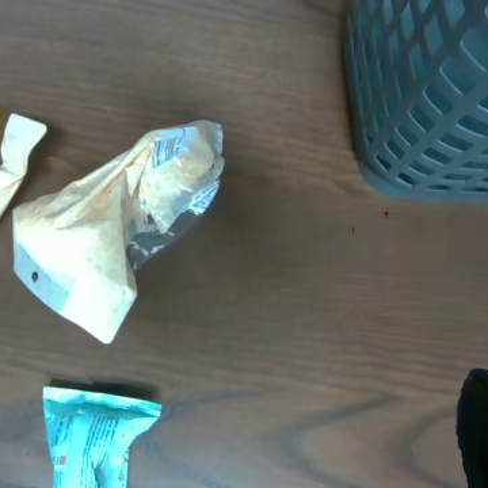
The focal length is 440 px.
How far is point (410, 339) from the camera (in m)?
0.37
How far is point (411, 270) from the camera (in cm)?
39.3
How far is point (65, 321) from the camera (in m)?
0.35
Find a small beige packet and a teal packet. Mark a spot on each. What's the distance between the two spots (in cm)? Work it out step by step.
Small beige packet: pixel (92, 228), depth ≈ 31.6 cm
Teal packet: pixel (95, 420), depth ≈ 29.2 cm
Difference in the image plane ≈ 12.9 cm
Depth difference = 31.6 - 29.2 = 2.4 cm
Distance = √(difference in the image plane² + depth difference²) = √(12.9² + 2.4²) = 13.1 cm
